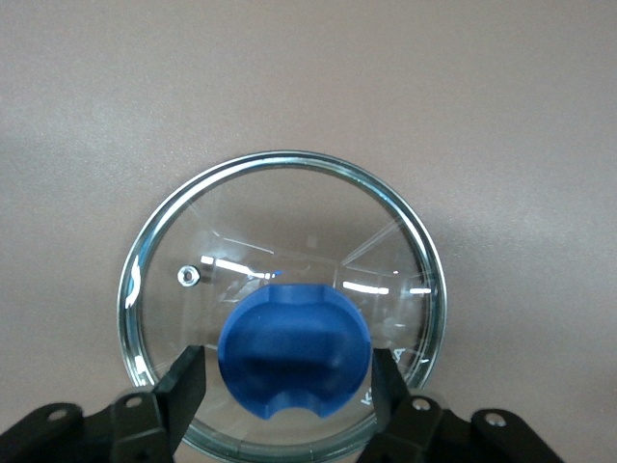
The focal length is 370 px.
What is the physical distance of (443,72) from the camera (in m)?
0.20

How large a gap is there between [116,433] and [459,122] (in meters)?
0.21

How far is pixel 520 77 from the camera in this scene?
20.8 cm

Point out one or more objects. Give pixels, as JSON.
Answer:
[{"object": "steel-rimmed glass lid", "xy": [290, 206]}]

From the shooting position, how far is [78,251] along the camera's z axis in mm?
188

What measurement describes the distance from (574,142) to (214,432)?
0.860 ft

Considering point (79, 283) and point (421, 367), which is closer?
point (79, 283)

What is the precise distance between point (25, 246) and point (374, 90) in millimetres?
196

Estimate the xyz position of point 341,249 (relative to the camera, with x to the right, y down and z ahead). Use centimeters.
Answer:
(1.6, 0.7, 20.4)

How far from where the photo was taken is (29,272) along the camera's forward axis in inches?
7.34

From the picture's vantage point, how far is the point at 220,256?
0.20m

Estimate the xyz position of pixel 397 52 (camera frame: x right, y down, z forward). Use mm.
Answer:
(46, -98, 199)

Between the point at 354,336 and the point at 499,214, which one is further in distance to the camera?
the point at 499,214

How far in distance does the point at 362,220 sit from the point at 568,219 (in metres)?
0.12

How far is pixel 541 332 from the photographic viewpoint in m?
0.22

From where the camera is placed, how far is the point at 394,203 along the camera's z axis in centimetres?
20.4

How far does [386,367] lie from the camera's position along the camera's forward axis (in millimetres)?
137

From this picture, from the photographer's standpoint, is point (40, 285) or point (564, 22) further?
point (564, 22)
